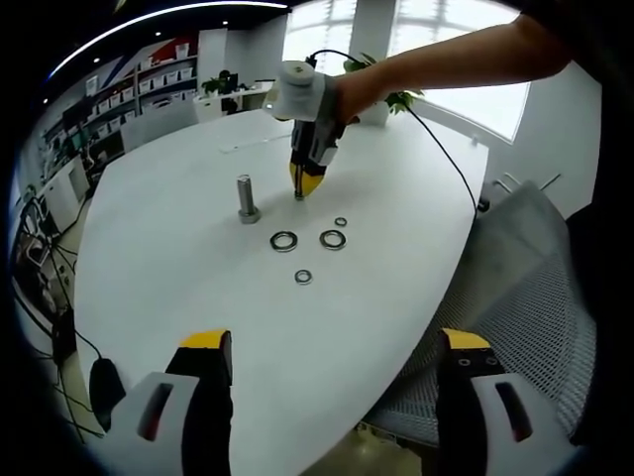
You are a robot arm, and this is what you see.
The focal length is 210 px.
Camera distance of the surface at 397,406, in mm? 131 mm
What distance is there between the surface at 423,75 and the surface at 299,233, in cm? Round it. 27 cm
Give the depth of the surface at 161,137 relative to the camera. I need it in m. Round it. 0.66 m
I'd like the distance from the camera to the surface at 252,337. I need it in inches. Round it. 7 in
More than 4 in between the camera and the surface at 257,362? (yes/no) Yes
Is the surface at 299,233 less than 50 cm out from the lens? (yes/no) Yes
